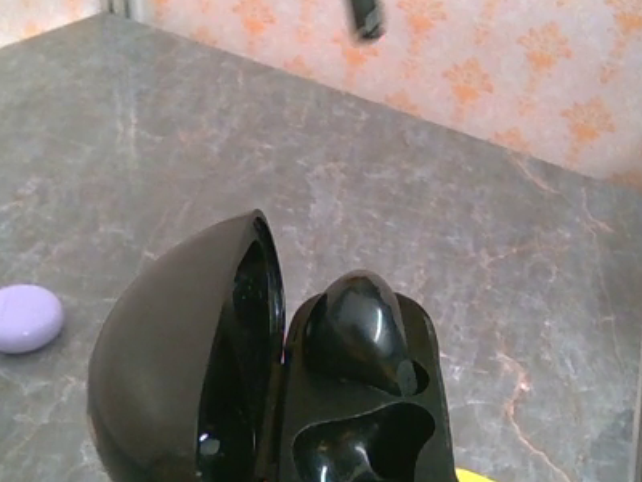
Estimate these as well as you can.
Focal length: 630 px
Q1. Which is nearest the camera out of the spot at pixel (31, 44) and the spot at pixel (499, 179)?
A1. spot at pixel (499, 179)

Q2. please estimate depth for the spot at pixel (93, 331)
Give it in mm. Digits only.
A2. 408

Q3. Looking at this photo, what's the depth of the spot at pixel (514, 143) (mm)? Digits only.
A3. 740

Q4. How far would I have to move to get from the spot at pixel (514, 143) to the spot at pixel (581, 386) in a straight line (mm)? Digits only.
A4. 386

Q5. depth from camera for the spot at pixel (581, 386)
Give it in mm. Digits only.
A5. 423

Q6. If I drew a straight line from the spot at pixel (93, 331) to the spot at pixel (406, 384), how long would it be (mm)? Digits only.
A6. 368

